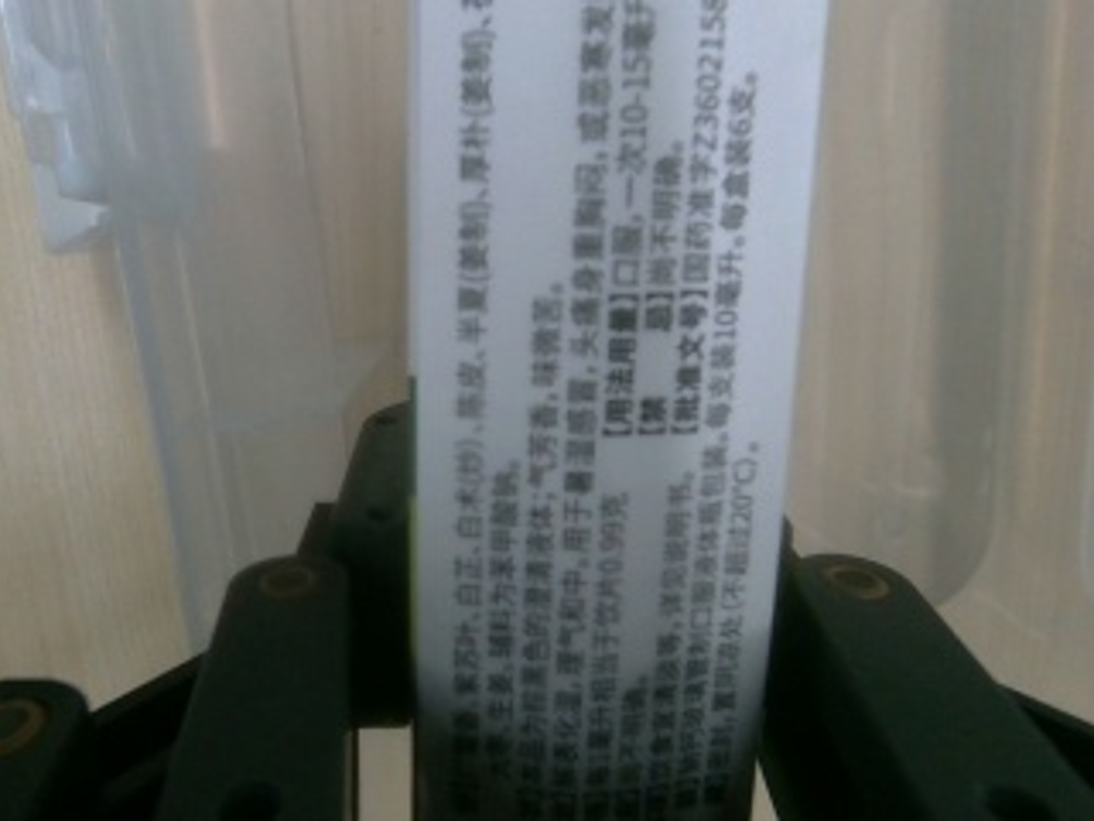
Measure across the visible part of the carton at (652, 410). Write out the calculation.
Physical size ≈ 3.2 cm
Edges: (415, 410), (791, 410)
Size in pixels = 791 - 415 = 376 px
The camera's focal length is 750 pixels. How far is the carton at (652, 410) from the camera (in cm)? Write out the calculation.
Depth = focal length × physical size / size in pixels = 750 × 3.2 / 376 = 6.4 cm
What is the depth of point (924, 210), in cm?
19.6
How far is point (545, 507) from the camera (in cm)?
6.4
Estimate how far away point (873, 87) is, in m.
0.188
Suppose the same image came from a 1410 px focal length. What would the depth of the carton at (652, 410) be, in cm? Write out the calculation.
Depth = focal length × physical size / size in pixels = 1410 × 3.2 / 376 = 12.0 cm
